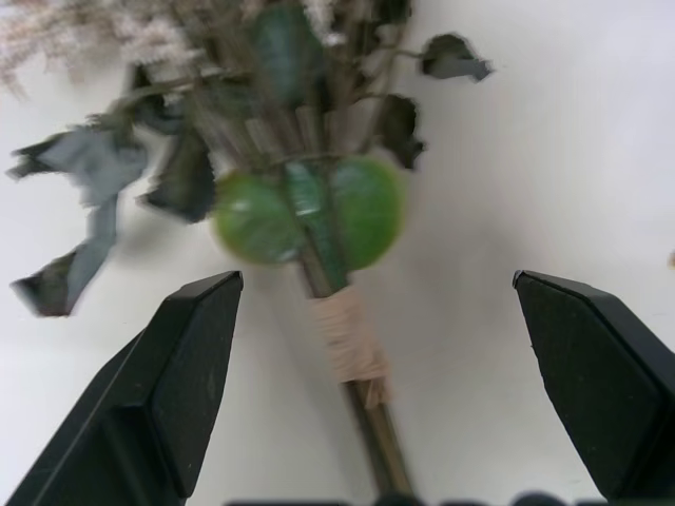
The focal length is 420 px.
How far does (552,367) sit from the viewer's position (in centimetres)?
8.8

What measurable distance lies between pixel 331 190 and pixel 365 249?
1.9 centimetres

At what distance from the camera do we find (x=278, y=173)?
0.339 ft

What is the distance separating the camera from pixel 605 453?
0.071m

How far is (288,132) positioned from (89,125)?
2.08 inches

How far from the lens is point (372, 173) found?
11.2 centimetres

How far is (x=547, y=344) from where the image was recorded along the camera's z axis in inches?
3.51

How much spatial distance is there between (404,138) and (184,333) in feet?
0.290

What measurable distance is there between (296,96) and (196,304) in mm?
54

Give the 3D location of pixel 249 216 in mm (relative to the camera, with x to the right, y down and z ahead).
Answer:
(-22, -10, 105)

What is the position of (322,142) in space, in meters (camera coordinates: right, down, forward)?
(-0.004, -0.028, 0.104)

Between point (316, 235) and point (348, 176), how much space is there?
0.017m

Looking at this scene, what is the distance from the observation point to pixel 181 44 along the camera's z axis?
0.096 meters

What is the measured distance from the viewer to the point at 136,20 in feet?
0.340

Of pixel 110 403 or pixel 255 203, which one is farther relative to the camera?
pixel 255 203

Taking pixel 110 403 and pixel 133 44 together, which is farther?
pixel 133 44

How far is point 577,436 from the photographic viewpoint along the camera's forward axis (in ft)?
0.260

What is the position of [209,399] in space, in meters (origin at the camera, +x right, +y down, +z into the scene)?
(-0.024, 0.027, 0.077)

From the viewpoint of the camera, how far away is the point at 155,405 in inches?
2.34
